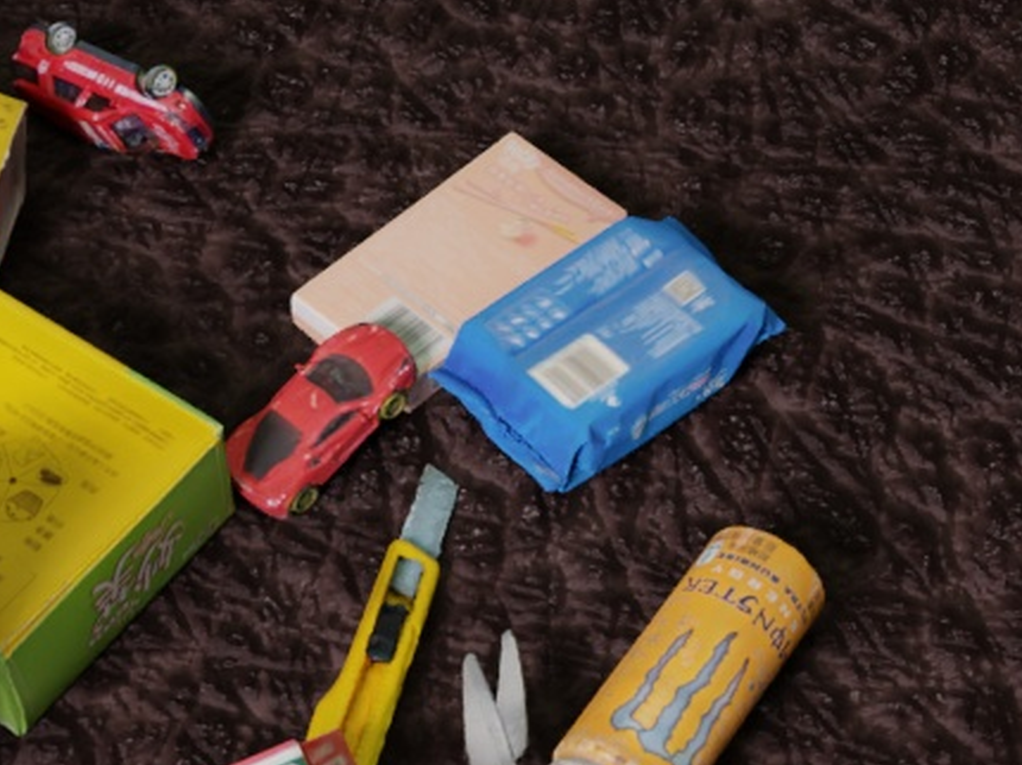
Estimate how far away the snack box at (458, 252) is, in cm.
109.4
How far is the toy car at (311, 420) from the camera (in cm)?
103.2
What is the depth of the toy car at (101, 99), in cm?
115.1
